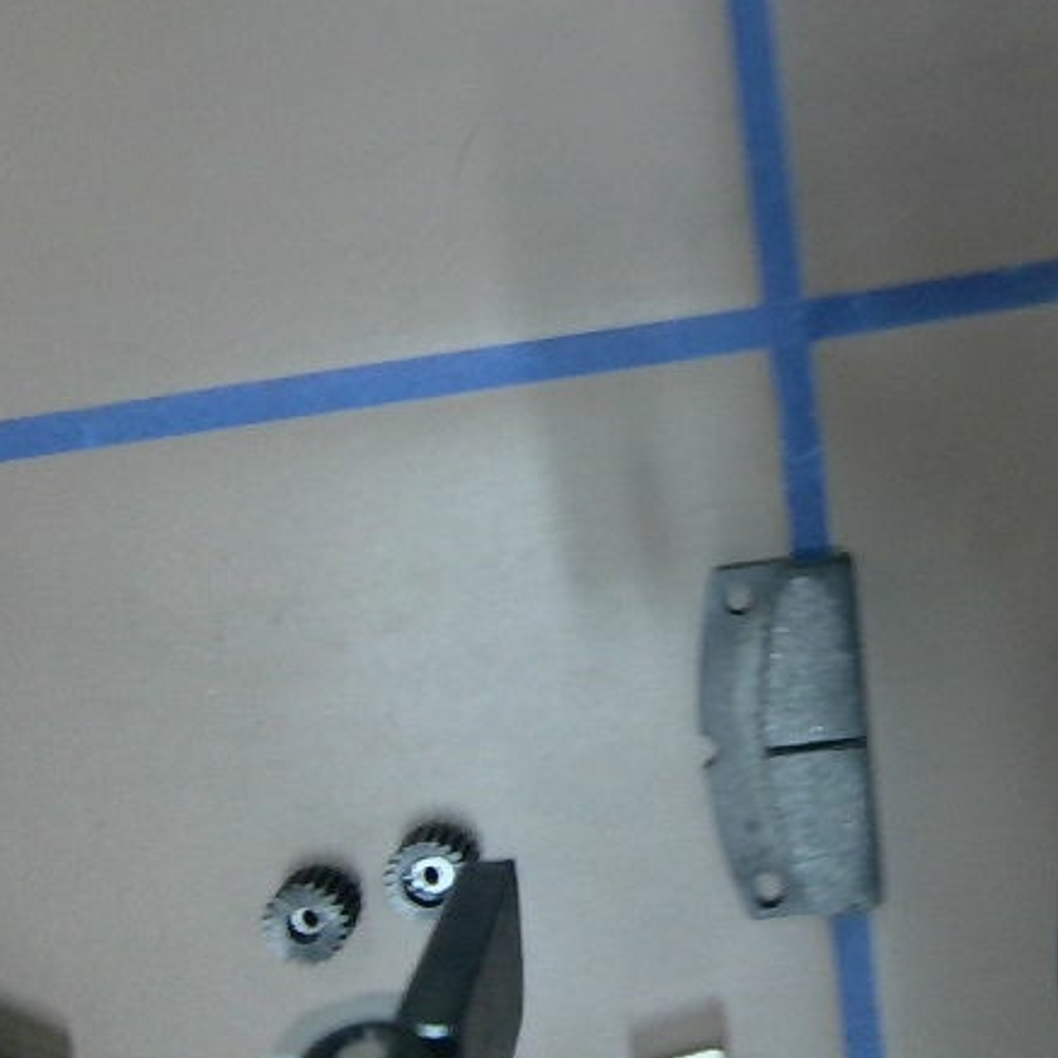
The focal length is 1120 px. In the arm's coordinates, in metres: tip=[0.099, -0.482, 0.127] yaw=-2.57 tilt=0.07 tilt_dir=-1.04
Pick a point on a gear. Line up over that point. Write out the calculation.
Gear: at (313, 911)
Where the gripper would land: (753, 713)
Error right in the image ≈ -0.110 m
Error up in the image ≈ -0.047 m
Image right, in the arm's axes = (cos(yaw), sin(yaw)) = (cos(-2.57), sin(-2.57)) = (-0.841, -0.541)
Image up, in the arm's axes = (-sin(yaw), cos(yaw)) = (0.541, -0.841)
Move = error right × image right + error up × image up = -0.110 × (-0.841, -0.541) + (-0.047) × (0.541, -0.841) = (0.067, 0.099) m
Goal = tip + move = (0.099, -0.482) + (0.067, 0.099) = (0.166, -0.383) m
Distance to move = √(0.067² + 0.099²) = 0.120 m
Lined up to begin with (within 0.02 m)? 0.120 ≥ 0.02, so no
